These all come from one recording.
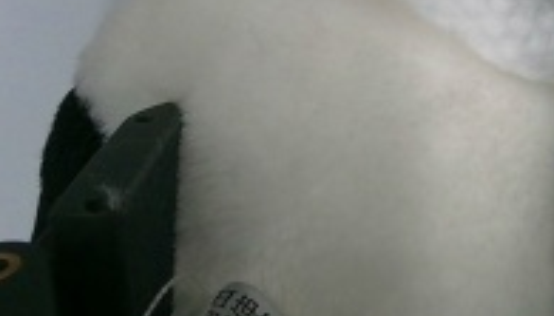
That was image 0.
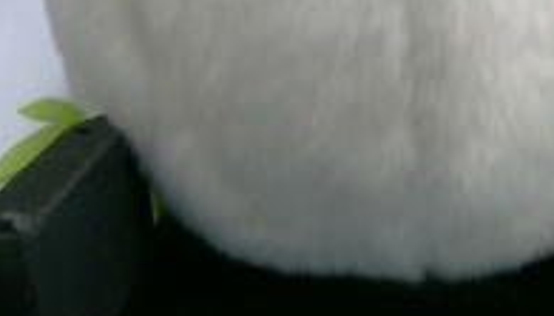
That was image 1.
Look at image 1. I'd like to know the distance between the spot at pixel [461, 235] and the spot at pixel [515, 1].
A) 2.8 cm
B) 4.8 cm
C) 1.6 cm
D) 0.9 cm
A)
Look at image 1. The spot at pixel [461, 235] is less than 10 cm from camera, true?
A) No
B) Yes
B)
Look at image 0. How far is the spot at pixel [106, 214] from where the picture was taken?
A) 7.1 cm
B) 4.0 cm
A)
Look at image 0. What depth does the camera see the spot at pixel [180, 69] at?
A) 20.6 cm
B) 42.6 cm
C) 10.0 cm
C)
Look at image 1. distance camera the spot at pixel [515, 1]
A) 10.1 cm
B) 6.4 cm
B)
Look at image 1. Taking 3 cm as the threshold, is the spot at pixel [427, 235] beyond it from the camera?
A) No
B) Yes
B)
